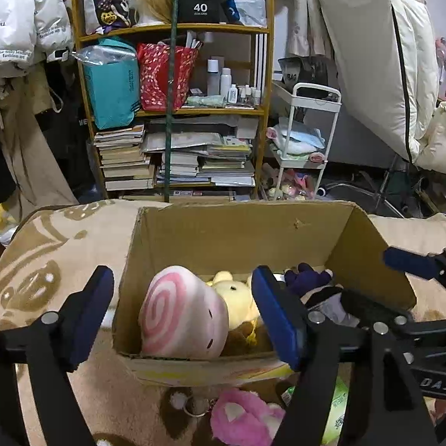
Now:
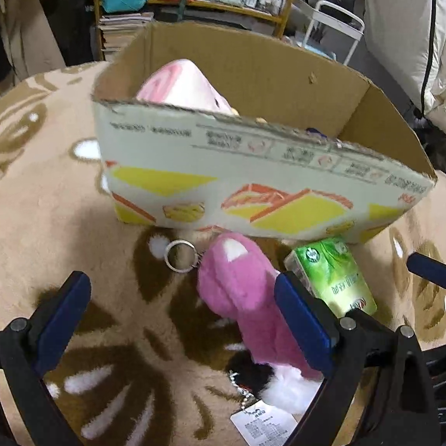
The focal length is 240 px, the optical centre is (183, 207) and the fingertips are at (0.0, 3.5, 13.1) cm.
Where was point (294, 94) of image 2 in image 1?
[282, 240]
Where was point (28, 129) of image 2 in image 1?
[46, 290]
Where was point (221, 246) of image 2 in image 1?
[223, 410]
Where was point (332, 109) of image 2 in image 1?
[319, 242]
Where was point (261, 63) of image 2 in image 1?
[246, 227]
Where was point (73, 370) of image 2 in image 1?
out of view
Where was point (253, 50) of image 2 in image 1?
[239, 215]
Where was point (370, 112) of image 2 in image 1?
[354, 234]
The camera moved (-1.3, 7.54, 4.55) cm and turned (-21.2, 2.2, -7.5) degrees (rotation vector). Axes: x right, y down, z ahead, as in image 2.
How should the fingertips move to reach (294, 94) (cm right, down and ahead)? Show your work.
Same point in image 1: (282, 240)
Lens distortion: too large to triangulate
Estimated depth ≈ 21.0 cm
Right of the camera ≈ 11.6 cm
Down from the camera ≈ -11.7 cm
Offset = (right, down, depth) − fingertips = (11.6, -11.7, 21.0) − (0.0, 3.5, 13.1) = (11.6, -15.2, 7.9) cm
If I closed now, would that point be between the fingertips? no
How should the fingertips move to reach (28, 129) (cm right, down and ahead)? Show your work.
Same point in image 1: (46, 290)
Lens distortion: too large to triangulate
Estimated depth ≈ 23.2 cm
Right of the camera ≈ -18.4 cm
Down from the camera ≈ -9.3 cm
Offset = (right, down, depth) − fingertips = (-18.4, -9.3, 23.2) − (0.0, 3.5, 13.1) = (-18.4, -12.8, 10.1) cm
If I closed now, would that point be between the fingertips? no
